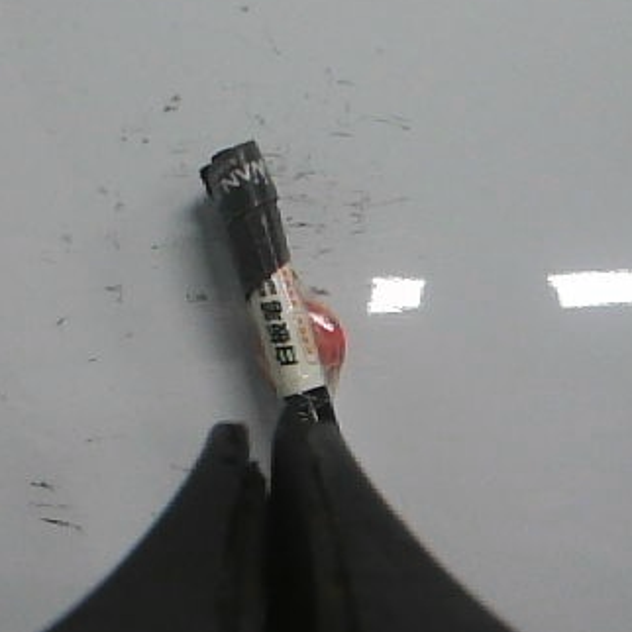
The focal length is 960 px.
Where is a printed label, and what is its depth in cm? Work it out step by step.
Position in the image: (279, 311)
Opposite edges: (269, 279), (303, 391)
Span in pixels = sqrt((303 - 269)**2 + (391 - 279)**2) = 117 px
Physical span ~ 3.6 cm
Depth = focal length * physical span / span in pixels = 960 * 3.6 / 117 = 29.5 cm
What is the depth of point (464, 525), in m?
0.314
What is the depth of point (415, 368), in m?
0.319
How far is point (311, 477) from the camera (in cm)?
10.6
